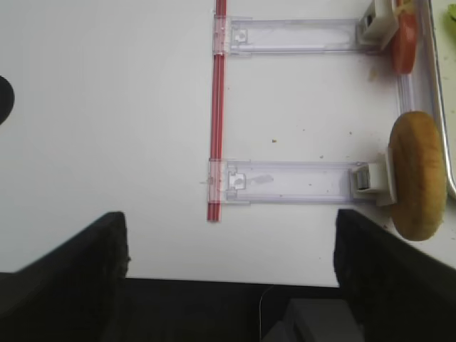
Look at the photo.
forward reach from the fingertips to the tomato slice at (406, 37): 17.2 centimetres
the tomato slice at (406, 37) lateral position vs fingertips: 13.3 centimetres right
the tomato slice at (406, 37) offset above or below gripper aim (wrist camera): 5.6 centimetres up
